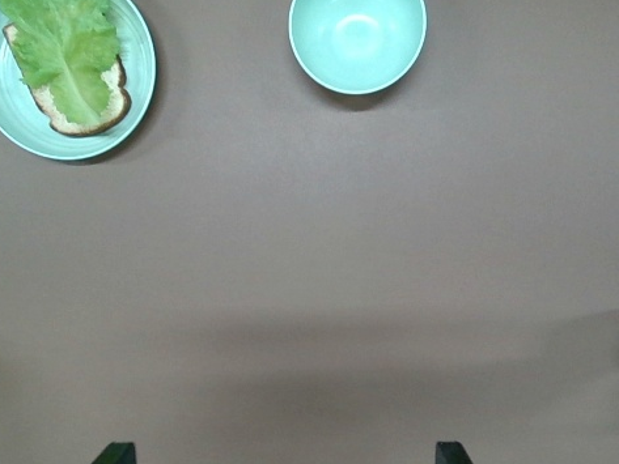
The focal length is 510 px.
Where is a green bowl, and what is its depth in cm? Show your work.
Location: (357, 13)
Opposite edges: (289, 22), (425, 22)
Size in pixels = 425 - 289 = 136 px
Actual size ~ 13.5 cm
Distance from the camera = focal length * actual size / size in pixels = 510 * 13.5 / 136 = 50.6 cm
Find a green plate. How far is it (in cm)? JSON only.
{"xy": [5, 98], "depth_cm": 55.0}
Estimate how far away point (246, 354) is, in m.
0.59
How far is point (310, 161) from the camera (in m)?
0.56
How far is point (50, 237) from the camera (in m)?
0.58
